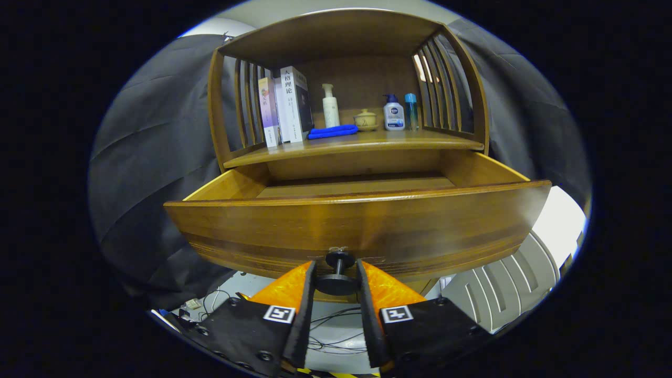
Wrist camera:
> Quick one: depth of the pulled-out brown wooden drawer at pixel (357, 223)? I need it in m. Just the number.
0.139
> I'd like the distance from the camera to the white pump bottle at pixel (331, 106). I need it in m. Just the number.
0.438
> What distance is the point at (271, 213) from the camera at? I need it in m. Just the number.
0.142
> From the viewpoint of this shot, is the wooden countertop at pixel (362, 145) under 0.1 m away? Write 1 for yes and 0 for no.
0
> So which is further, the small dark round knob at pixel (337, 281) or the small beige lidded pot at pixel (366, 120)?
small beige lidded pot
